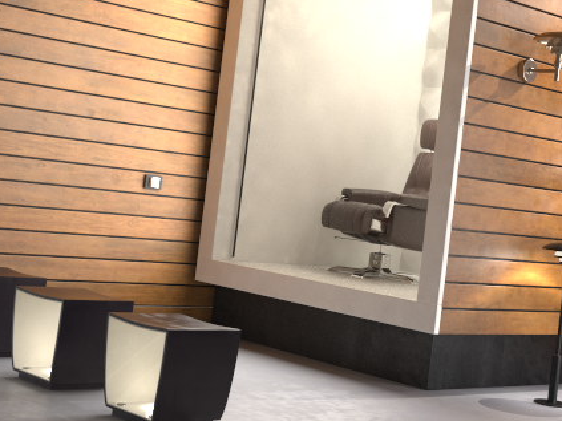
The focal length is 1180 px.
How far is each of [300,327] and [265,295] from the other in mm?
282

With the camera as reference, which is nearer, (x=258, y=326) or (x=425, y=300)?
(x=425, y=300)

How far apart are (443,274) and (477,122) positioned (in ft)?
2.59

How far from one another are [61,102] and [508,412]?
2.99m

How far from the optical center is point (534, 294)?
6343 mm

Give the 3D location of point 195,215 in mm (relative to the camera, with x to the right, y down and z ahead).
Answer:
(-522, 31, 7372)

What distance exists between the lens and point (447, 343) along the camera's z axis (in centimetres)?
617

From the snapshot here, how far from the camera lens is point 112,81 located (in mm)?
6896

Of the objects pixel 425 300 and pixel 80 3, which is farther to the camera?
pixel 80 3

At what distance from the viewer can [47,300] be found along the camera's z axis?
5.38 meters

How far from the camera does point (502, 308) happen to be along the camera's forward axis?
20.3 feet

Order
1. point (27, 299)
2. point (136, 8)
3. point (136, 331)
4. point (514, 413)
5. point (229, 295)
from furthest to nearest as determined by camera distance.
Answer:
point (229, 295) > point (136, 8) > point (514, 413) > point (27, 299) > point (136, 331)

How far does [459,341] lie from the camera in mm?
6233

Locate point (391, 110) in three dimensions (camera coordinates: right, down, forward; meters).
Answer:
(0.77, -0.69, 8.14)

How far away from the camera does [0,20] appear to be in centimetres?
642

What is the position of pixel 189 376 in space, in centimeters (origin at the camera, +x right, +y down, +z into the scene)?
(-34, 62, 450)

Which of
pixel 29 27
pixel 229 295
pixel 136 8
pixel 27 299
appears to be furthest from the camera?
pixel 229 295

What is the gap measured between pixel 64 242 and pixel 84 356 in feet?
5.95

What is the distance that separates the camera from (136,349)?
480cm

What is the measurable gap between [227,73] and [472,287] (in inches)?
87.1

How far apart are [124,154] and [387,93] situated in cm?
204

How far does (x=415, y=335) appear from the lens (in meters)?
6.19

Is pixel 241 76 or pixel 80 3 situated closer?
pixel 80 3
